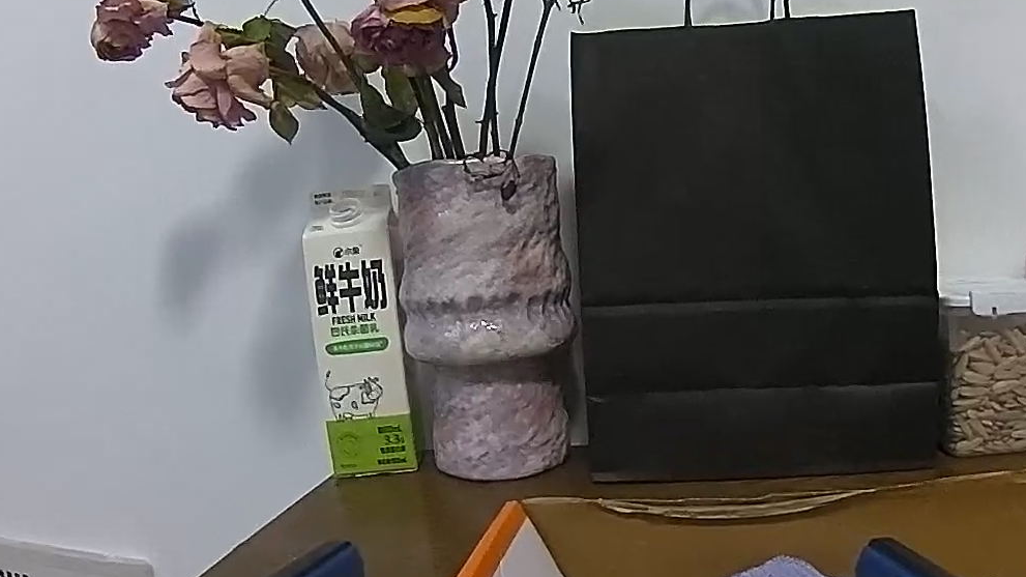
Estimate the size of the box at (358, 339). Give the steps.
Actual size ≈ 23.3 cm
Edge pixels: (343, 192), (372, 472)
Apparent size = √((372 - 343)² + (472 - 192)²) = 281 px
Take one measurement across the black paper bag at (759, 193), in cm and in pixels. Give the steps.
Actual size ≈ 25.3 cm
Edge pixels: (575, 204), (930, 184)
Apparent size = √((930 - 575)² + (204 - 184)²) = 356 px
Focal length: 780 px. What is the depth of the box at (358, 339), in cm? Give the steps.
Depth = focal length · actual size / apparent size = 780 · 23.3 / 281 = 64.7 cm
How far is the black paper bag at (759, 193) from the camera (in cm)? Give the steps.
Depth = focal length · actual size / apparent size = 780 · 25.3 / 356 = 55.4 cm
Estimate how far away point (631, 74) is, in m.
0.53
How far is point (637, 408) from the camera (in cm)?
55.9
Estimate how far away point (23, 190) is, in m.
0.74
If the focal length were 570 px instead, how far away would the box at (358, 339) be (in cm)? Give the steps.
Depth = focal length · actual size / apparent size = 570 · 23.3 / 281 = 47.3 cm
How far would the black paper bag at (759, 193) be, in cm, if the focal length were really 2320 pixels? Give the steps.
Depth = focal length · actual size / apparent size = 2320 · 25.3 / 356 = 164.9 cm
